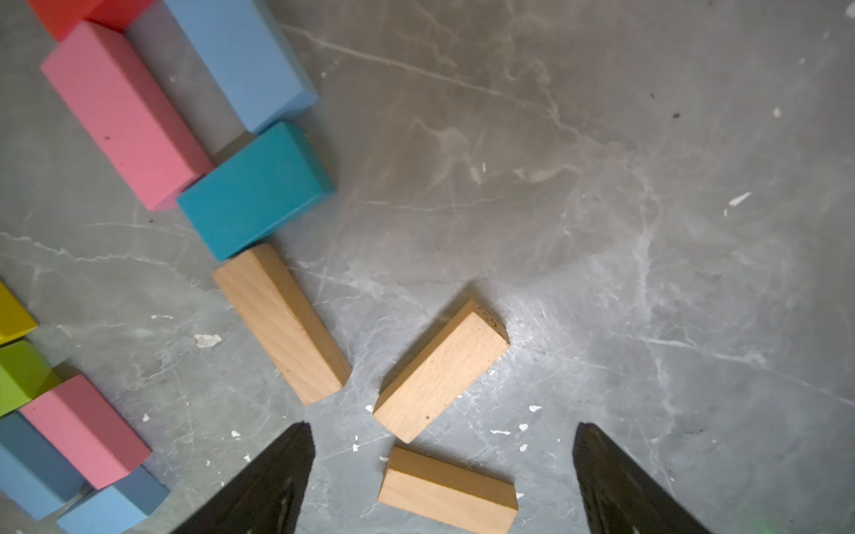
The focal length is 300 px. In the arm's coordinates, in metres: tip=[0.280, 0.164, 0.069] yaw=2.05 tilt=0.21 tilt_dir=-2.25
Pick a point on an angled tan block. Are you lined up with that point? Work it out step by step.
Angled tan block: pixel (441, 374)
Going straight down, the gripper lands at: (446, 354)
Offset right in the image ≈ -0.003 m
Offset up in the image ≈ -0.010 m
Image right, in the arm's axes = (cos(yaw), sin(yaw)) = (cos(2.05), sin(2.05)) = (-0.461, 0.887)
Image up, in the arm's axes = (-sin(yaw), cos(yaw)) = (-0.887, -0.461)
Move = offset right × image right + offset up × image up = -0.003 × (-0.461, 0.887) + (-0.010) × (-0.887, -0.461) = (0.010, 0.002) m
New position = tip + move = (0.280, 0.164) + (0.010, 0.002) = (0.290, 0.166) m
Distance to move = √(0.010² + 0.002²) = 0.010 m
Lined up (within 0.02 m)? 0.010 < 0.02, so yes
